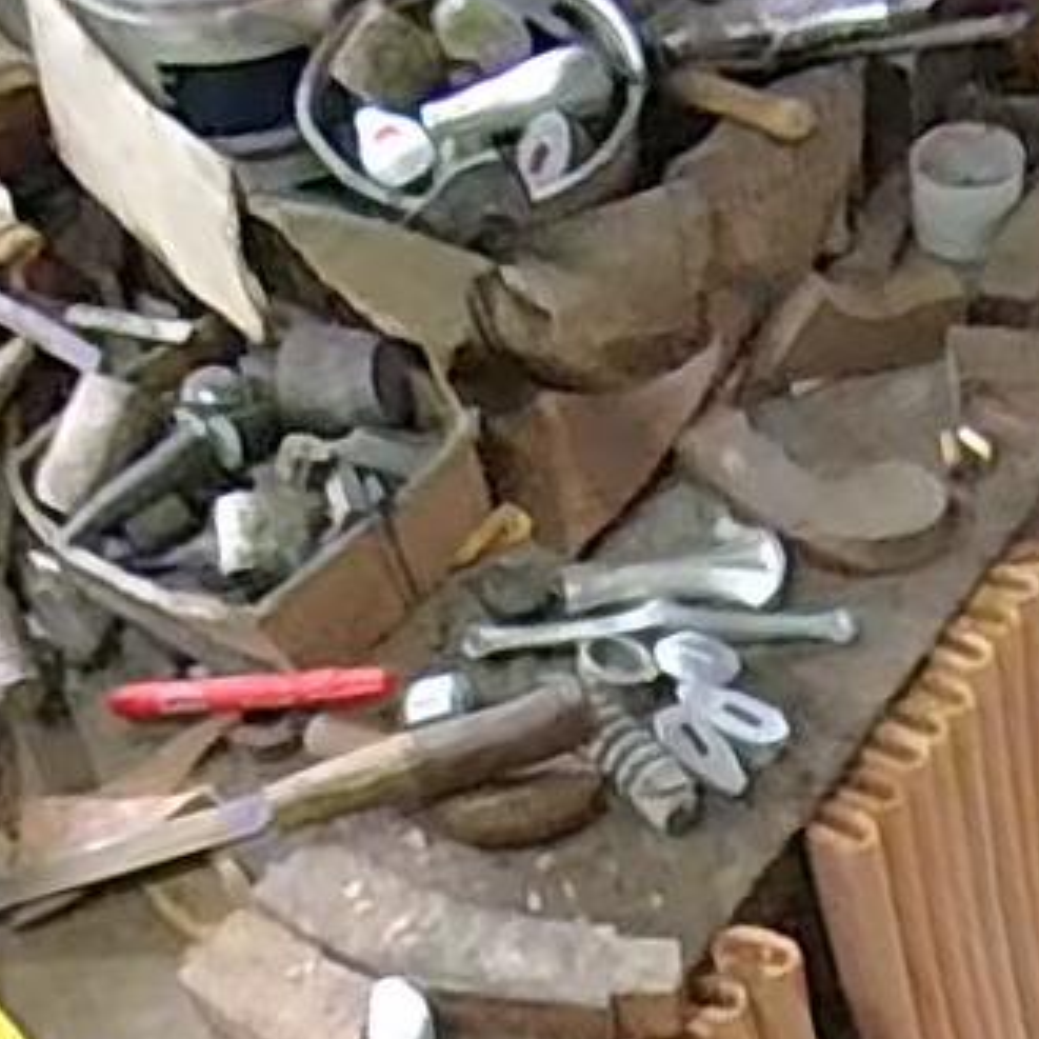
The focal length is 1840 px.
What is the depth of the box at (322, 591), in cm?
91.3
